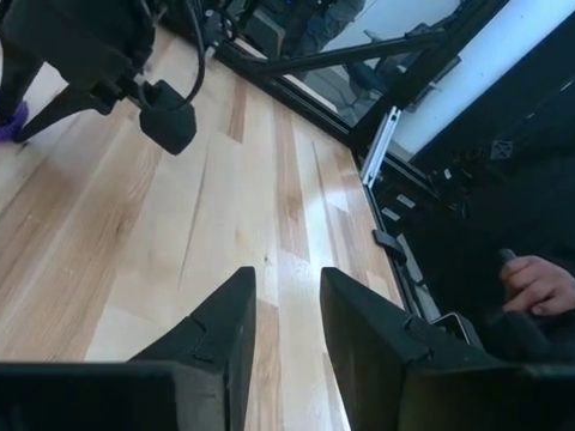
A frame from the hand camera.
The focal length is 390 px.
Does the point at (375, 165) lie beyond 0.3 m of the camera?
Yep.

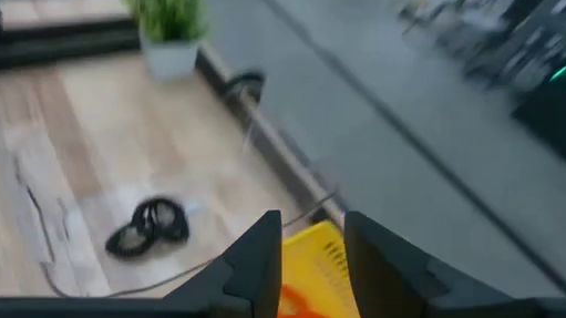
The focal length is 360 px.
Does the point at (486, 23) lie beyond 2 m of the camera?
Yep.

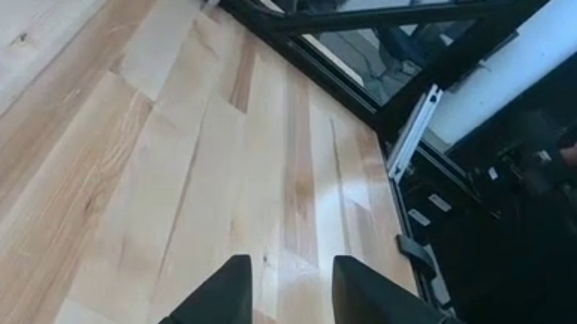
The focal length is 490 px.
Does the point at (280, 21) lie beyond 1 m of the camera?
Nope.

